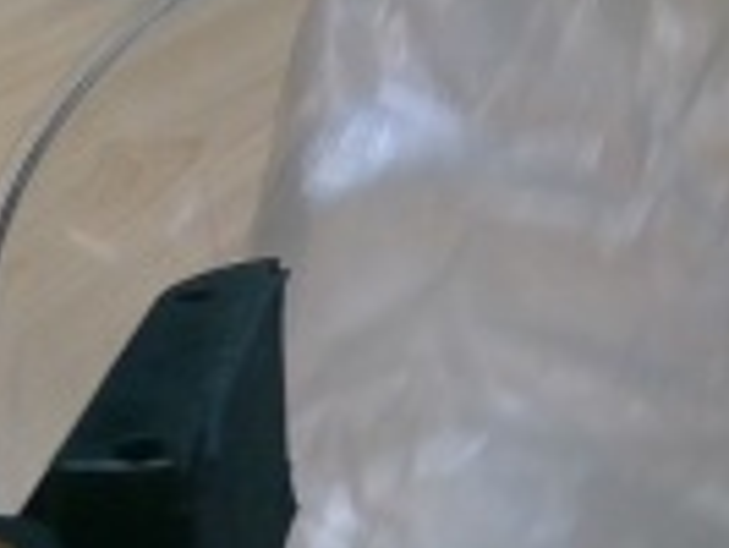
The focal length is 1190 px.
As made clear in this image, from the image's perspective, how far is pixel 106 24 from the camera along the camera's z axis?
1.290ft

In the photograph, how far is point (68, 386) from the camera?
30.3 centimetres

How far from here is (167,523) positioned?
74mm

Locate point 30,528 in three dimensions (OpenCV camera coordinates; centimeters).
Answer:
(-2.0, 1.5, 7.2)

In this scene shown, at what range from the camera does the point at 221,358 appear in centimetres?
8.9

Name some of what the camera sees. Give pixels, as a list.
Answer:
- bag (633, 183)

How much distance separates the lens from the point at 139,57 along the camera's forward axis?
0.383m

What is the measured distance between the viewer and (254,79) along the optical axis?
0.380 m

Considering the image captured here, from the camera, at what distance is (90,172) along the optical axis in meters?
0.350

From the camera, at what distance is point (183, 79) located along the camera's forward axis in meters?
0.379
